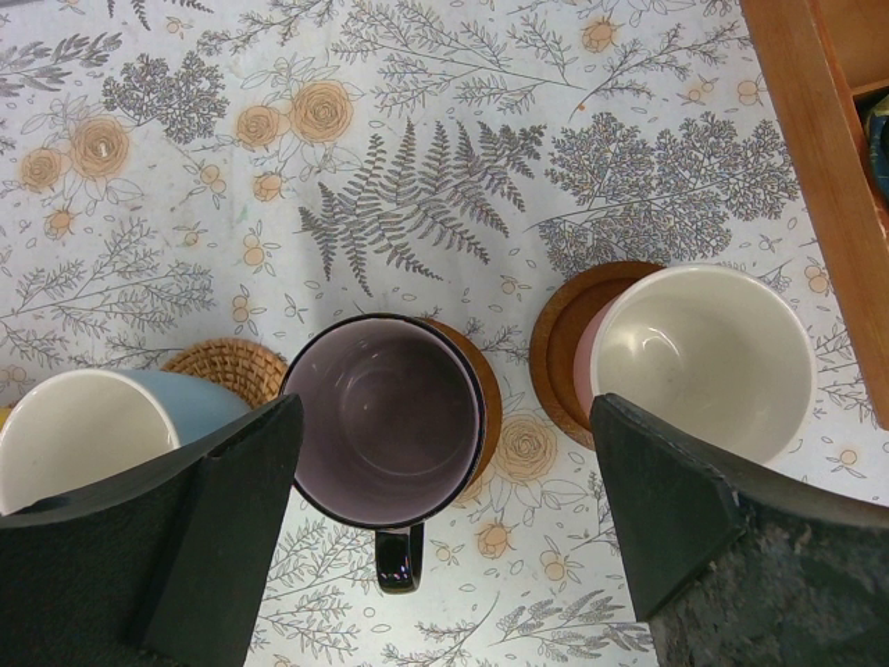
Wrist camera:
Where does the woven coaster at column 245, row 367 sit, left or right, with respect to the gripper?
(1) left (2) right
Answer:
1
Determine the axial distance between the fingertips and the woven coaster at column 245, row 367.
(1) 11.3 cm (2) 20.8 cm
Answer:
1
